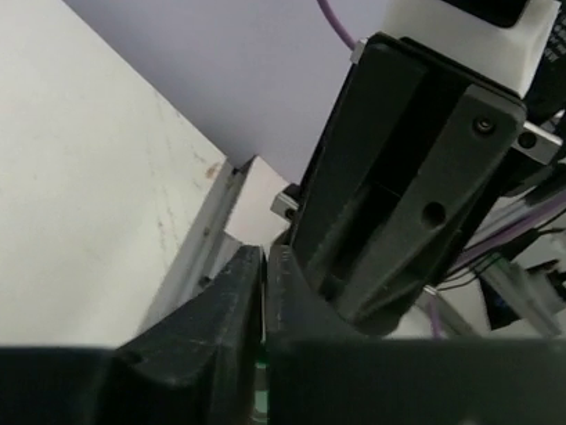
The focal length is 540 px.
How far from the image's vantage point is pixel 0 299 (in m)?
0.381

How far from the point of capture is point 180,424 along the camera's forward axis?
5.4 centimetres

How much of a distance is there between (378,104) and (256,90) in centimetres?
55.8

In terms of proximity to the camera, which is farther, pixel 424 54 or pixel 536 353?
pixel 424 54

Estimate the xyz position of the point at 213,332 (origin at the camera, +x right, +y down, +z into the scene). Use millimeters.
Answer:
(-11, 19, 87)

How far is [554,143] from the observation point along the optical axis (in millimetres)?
188

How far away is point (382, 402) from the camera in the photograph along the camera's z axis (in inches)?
1.27

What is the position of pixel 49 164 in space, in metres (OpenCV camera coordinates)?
(-0.212, -0.044, 0.488)

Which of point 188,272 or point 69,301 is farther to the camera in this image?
point 188,272

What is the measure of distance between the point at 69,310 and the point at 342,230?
302mm

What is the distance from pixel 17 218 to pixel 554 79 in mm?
389

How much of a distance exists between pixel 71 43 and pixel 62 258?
0.298 meters

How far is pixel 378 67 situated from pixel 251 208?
1.709ft

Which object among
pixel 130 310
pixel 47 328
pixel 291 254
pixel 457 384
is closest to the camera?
pixel 457 384

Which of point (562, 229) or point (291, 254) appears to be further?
point (562, 229)

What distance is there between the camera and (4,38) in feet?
1.762

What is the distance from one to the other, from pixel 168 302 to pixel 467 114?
15.25 inches

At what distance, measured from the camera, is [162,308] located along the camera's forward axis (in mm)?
494

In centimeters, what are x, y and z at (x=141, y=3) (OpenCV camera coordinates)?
(-17.9, -26.6, 67.8)

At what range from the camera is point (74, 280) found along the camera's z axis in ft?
1.432

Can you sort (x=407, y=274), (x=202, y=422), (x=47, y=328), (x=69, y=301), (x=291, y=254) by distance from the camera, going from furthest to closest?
(x=69, y=301), (x=47, y=328), (x=407, y=274), (x=291, y=254), (x=202, y=422)

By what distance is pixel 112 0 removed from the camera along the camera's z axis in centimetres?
67.9

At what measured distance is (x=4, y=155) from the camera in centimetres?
45.5
